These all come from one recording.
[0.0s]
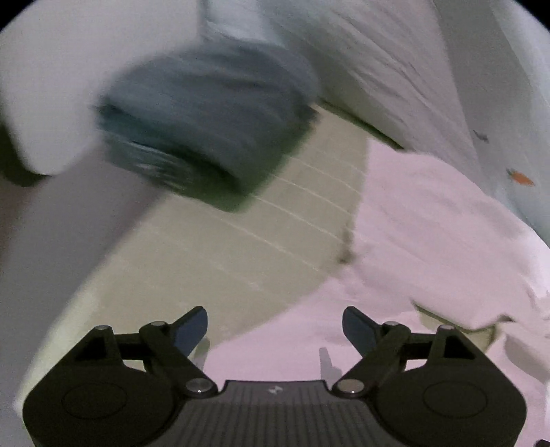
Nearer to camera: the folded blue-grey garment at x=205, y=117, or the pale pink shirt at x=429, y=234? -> the folded blue-grey garment
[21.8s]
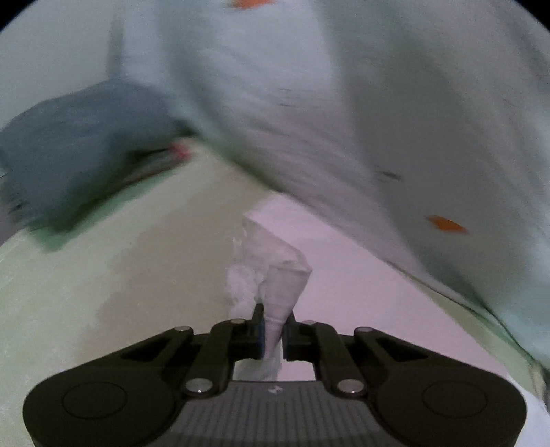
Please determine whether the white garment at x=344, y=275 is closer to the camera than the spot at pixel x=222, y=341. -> no
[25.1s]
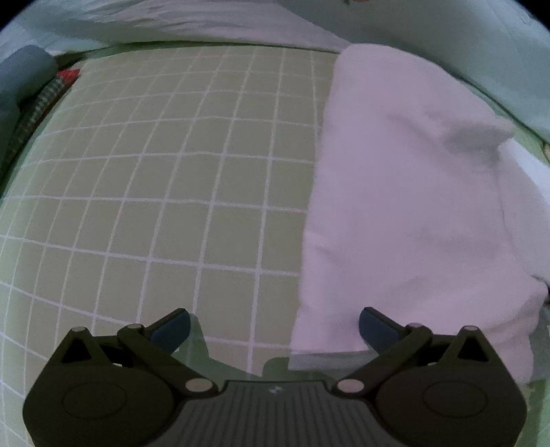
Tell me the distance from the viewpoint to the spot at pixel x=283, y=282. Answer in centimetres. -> around 17 cm
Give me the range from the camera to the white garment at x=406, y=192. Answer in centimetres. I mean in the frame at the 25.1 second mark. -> around 18 cm
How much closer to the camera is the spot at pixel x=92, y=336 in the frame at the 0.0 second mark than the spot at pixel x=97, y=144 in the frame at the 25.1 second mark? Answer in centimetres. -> 14 cm
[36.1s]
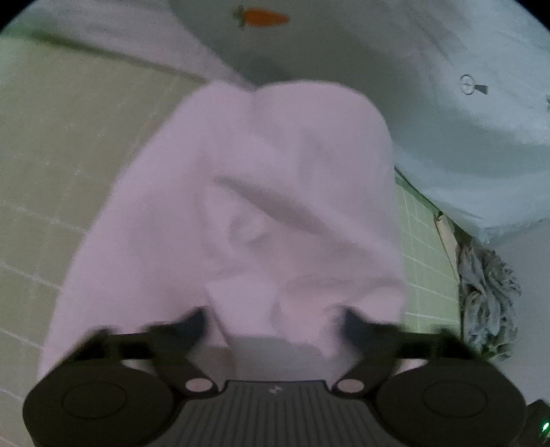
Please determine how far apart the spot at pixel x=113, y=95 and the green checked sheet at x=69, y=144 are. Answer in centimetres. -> around 9 cm
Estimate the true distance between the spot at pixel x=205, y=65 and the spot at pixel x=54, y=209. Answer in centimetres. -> around 26 cm
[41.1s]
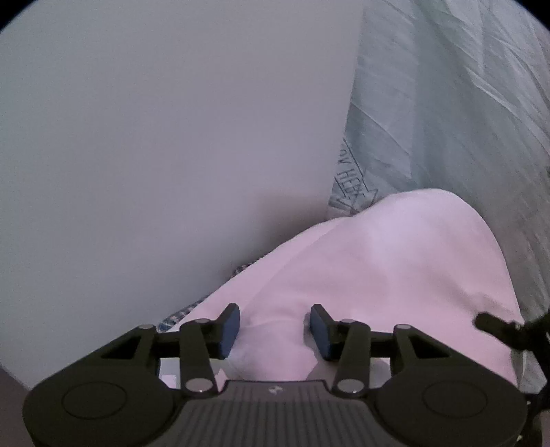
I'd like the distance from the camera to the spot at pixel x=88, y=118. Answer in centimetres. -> around 12 cm
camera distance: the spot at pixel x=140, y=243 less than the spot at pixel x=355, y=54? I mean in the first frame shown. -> yes
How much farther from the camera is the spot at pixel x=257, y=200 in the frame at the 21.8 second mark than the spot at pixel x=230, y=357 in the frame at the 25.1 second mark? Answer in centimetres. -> 26 cm
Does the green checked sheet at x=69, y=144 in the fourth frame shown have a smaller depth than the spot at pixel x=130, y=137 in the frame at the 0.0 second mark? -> yes
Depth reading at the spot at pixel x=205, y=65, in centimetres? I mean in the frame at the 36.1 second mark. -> around 28 cm
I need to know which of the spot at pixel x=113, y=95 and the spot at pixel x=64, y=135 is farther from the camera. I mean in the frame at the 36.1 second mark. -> the spot at pixel x=113, y=95
